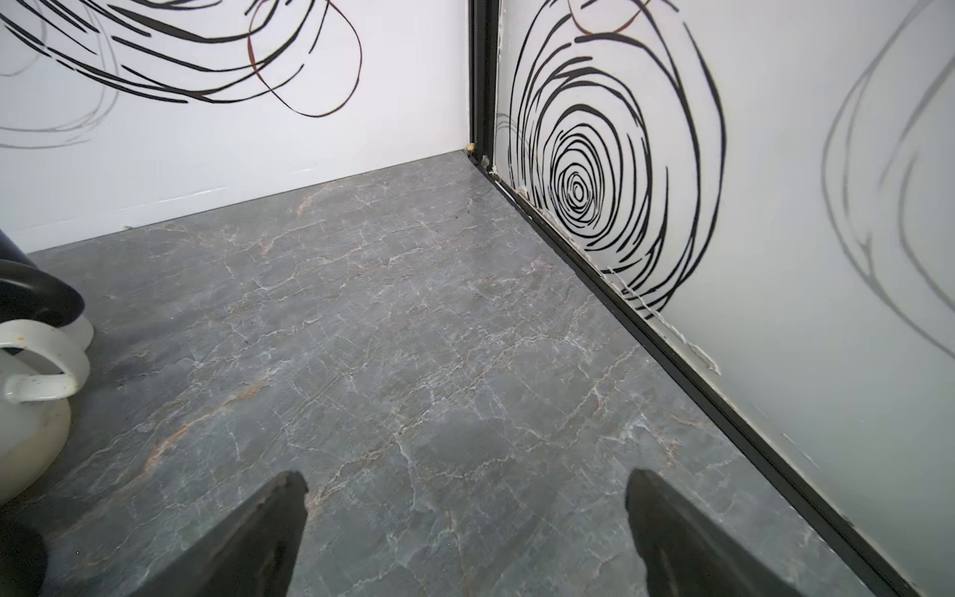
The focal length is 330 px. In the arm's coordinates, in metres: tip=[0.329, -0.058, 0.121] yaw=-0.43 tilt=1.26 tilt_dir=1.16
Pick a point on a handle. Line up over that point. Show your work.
Handle: at (74, 363)
Going straight down, the gripper lands at: (475, 563)
Gap right in the image ≈ -0.254 m
Gap up in the image ≈ 0.093 m
Image right, in the arm's axes = (cos(yaw), sin(yaw)) = (cos(-0.43), sin(-0.43)) = (0.909, -0.417)
Image up, in the arm's axes = (-sin(yaw), cos(yaw)) = (0.417, 0.909)
Move = gap right × image right + gap up × image up = -0.254 × (0.909, -0.417) + 0.093 × (0.417, 0.909) = (-0.192, 0.190) m
New position = tip + move = (0.329, -0.058) + (-0.192, 0.190) = (0.137, 0.132) m
Length of the move = √((-0.192)² + 0.190²) = 0.270 m
Lined up already (within 0.02 m)? 0.270 ≥ 0.02, so no
